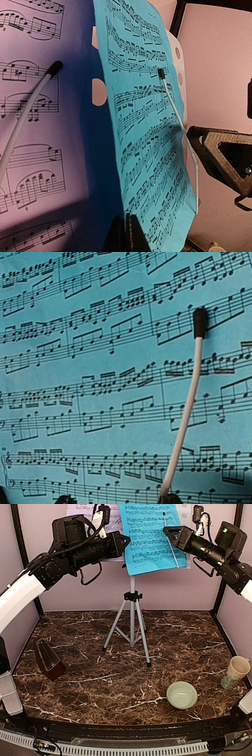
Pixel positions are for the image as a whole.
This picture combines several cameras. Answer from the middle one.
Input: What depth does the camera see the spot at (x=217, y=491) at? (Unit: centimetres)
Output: 11.2 centimetres.
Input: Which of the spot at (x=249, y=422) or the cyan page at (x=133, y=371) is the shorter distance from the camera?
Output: The spot at (x=249, y=422).
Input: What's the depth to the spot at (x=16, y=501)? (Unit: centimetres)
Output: 17.4 centimetres.
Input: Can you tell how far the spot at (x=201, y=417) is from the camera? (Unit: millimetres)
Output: 119 millimetres.
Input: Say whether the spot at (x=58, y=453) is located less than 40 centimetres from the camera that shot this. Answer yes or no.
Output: Yes.
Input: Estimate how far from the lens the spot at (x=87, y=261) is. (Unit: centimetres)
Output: 16.2 centimetres.
